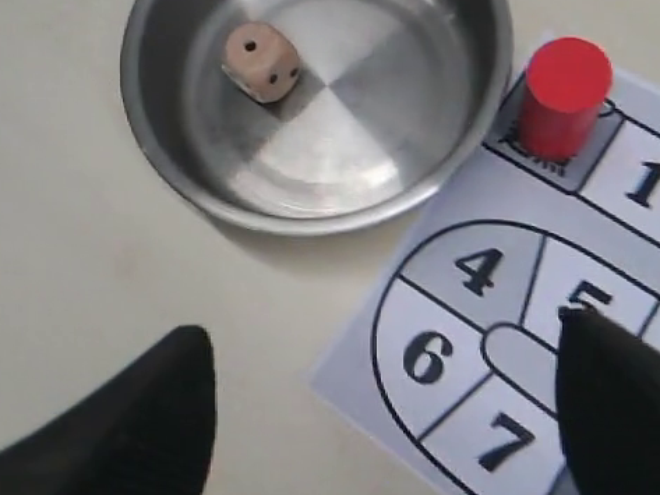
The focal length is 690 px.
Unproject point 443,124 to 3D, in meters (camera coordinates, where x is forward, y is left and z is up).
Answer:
(0.330, -0.055, 0.060)

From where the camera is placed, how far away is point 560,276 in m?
0.307

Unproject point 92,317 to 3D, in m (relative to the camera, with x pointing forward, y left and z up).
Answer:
(0.339, 0.113, -0.033)

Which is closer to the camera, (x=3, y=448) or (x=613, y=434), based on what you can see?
(x=613, y=434)

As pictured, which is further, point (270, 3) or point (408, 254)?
point (270, 3)

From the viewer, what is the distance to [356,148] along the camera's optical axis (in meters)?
0.336

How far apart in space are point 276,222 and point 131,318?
0.313 ft

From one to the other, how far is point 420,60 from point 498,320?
0.136 meters

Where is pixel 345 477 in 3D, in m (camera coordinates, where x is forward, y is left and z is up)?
(0.300, -0.007, -0.098)

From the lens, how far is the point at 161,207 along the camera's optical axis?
13.69 inches

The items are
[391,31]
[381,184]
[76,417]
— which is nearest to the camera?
[76,417]

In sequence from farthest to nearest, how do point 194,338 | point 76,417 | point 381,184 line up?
point 381,184
point 194,338
point 76,417

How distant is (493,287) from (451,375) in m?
0.044

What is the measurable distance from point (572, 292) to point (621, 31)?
13.5 centimetres

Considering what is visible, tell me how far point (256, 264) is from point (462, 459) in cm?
12.8

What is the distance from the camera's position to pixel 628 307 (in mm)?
299

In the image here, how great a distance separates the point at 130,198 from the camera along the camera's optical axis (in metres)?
0.352

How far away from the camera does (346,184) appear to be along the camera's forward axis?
1.090 feet

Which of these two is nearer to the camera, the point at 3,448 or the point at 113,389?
the point at 113,389

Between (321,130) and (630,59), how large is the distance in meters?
0.155

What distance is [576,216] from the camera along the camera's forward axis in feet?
1.027

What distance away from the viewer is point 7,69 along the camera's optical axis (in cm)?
38.5

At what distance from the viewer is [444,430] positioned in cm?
29.8
